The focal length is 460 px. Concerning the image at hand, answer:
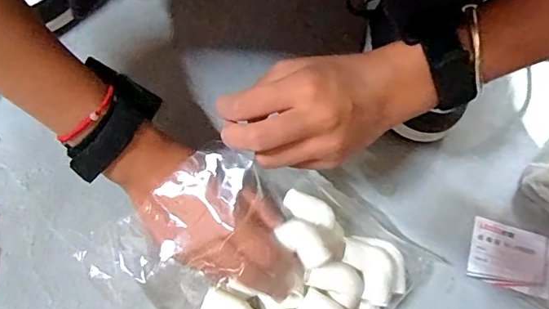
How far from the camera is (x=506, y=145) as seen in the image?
50.1cm

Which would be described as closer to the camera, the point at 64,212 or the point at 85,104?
the point at 85,104

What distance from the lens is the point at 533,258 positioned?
0.471 meters

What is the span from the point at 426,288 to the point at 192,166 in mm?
240

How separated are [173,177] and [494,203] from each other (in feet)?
1.025

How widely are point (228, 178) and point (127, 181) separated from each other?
76 mm

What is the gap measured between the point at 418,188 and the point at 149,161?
0.263 metres

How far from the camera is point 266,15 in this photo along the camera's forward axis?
510mm

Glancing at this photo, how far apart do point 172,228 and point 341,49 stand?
0.272 meters

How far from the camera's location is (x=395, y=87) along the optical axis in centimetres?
32.7

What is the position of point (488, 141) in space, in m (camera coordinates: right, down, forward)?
(0.196, -0.013, 0.501)

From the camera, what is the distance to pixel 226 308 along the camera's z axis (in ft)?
1.195

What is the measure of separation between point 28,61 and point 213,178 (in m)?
0.144

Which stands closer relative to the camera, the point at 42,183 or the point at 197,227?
the point at 197,227

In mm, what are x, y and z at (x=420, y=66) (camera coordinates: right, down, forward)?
(87, -56, 323)

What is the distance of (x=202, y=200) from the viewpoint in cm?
32.0

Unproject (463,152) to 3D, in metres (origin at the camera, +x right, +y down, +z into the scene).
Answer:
(0.172, -0.002, 0.492)

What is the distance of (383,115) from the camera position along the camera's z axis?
33.6 centimetres

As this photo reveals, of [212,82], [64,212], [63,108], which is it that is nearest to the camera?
[63,108]

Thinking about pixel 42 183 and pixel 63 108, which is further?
pixel 42 183

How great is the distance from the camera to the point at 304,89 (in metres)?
0.295

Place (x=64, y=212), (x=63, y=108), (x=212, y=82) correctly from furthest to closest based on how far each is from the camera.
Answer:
(x=212, y=82)
(x=64, y=212)
(x=63, y=108)

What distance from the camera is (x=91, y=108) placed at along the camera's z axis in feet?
0.984
